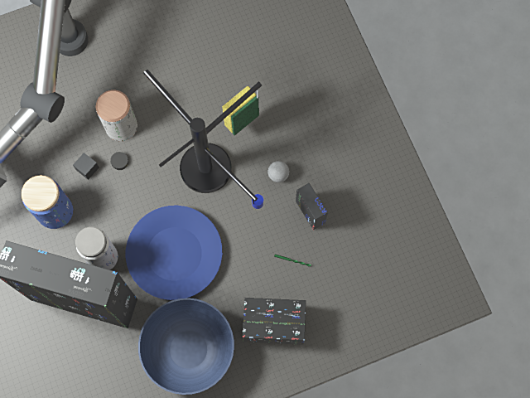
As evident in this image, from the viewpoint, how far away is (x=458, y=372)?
257.2 cm

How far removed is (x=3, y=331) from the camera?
1.84 m

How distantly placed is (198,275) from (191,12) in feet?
1.88

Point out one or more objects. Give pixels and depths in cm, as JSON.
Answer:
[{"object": "box", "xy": [67, 284], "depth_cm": 159.3}, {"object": "cap", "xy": [119, 161], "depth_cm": 191.9}]

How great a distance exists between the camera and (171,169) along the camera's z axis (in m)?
1.93

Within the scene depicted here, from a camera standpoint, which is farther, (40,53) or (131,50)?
(131,50)

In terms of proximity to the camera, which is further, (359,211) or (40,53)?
(359,211)

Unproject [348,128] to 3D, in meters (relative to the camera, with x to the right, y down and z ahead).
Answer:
(0.171, -0.146, 1.952)

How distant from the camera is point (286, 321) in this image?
177.9cm

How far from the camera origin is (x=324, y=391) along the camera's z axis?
2.56 m

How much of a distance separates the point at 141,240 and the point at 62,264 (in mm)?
292

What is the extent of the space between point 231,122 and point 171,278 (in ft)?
1.07

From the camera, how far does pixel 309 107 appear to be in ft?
6.44

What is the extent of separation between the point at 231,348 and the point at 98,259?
0.30 metres

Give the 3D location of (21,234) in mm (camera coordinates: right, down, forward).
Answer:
(-484, 70, 1891)

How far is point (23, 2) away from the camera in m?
2.87

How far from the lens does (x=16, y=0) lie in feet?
9.42

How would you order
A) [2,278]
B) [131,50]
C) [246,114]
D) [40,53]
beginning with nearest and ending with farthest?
[2,278]
[40,53]
[246,114]
[131,50]
